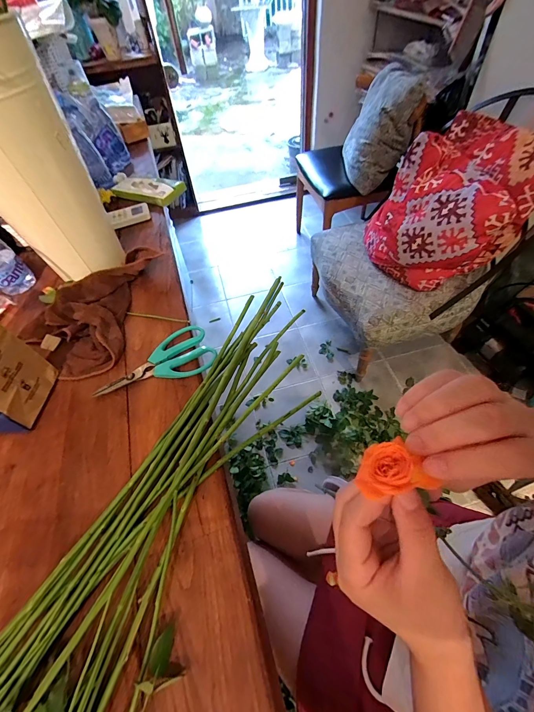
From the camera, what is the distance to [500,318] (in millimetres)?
1146

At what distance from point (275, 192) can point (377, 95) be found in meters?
1.009

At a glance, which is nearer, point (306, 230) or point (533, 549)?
point (533, 549)

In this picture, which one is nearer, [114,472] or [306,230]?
[114,472]

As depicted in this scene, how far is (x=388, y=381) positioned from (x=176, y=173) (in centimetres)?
175.6

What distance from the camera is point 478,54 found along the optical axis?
1219mm

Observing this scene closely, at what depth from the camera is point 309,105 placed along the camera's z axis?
192.2 cm

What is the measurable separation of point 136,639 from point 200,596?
66mm

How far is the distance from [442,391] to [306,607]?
0.527 meters

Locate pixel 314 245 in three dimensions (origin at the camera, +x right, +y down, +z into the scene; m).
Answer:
(0.202, -0.469, 1.309)

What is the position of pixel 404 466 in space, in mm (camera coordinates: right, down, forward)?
(78, 63, 175)

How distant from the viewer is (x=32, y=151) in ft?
1.410

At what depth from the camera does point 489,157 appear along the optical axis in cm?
93.3

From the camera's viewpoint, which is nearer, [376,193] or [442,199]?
[442,199]

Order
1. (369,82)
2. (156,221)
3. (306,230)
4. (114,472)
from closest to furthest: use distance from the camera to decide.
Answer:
(114,472) → (156,221) → (369,82) → (306,230)

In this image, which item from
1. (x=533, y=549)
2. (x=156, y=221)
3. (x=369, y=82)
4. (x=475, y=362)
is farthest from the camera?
(x=369, y=82)

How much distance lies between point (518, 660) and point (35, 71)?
804mm

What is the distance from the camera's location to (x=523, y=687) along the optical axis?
0.240 meters

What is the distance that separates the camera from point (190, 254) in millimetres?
1820

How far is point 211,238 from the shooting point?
2.068 metres

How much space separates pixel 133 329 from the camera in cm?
52.7

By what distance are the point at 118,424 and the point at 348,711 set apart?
0.483 m

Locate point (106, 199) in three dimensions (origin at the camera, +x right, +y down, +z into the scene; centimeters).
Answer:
(-40.5, -39.4, 78.0)
